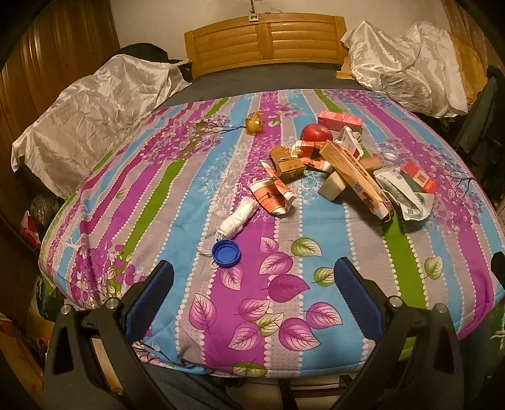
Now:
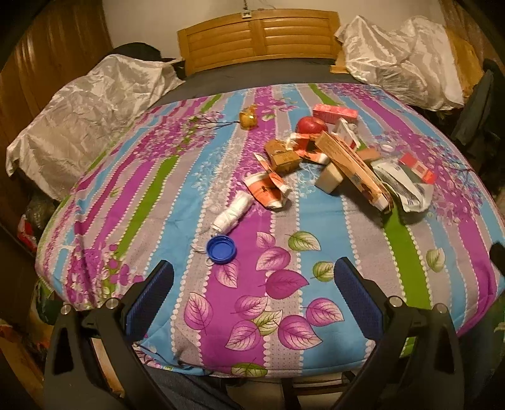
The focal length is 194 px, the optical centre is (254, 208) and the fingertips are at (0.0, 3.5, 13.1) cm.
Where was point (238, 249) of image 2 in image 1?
[242, 253]
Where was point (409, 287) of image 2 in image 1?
[406, 293]
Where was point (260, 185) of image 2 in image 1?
[265, 191]
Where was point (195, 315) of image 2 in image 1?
[199, 316]
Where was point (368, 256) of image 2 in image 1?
[367, 263]
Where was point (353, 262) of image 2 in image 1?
[353, 265]
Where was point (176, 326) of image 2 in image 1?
[181, 326]
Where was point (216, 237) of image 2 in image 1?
[222, 241]
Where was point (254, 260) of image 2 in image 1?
[258, 264]
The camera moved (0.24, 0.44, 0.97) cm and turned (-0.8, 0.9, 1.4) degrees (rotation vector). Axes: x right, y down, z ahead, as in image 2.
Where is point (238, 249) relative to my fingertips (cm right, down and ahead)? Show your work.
In image 1: (242, 253)
Lens distortion: small
Without the rotation = (242, 253) rotated by (0.8, -0.9, -1.4) degrees = (240, 251)
Parallax in x = 240 - 238 = 2 px, too small to triangulate
Depth ≈ 25.6 cm
Right of the camera ≈ -2.2 cm
Down from the camera ≈ 5.6 cm
From the fingertips = (right, down, depth) - fingertips = (-2.2, 5.6, 25.6) - (0.0, 3.5, 13.1) = (-2.2, 2.1, 12.5) cm
Between the fingers? no
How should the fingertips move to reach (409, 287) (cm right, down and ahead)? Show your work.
In image 1: (406, 293)
Lens distortion: too large to triangulate
Depth ≈ 17.1 cm
Right of the camera ≈ 19.8 cm
Down from the camera ≈ 10.0 cm
From the fingertips = (right, down, depth) - fingertips = (19.8, 10.0, 17.1) - (0.0, 3.5, 13.1) = (19.8, 6.5, 4.0) cm
Between the fingers? no
